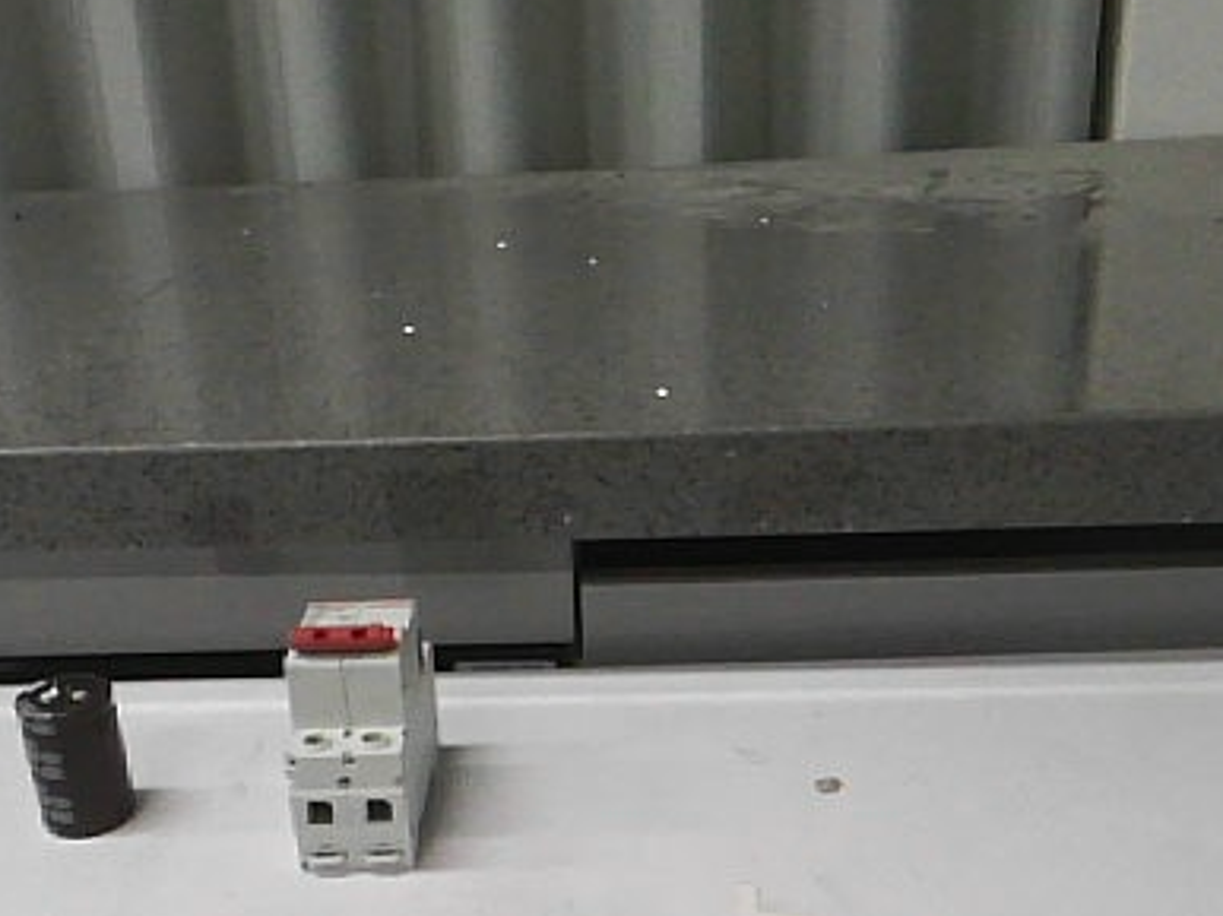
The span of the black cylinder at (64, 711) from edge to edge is 3 cm.
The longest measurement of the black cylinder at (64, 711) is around 5 cm.
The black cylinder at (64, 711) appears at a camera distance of 49 cm.
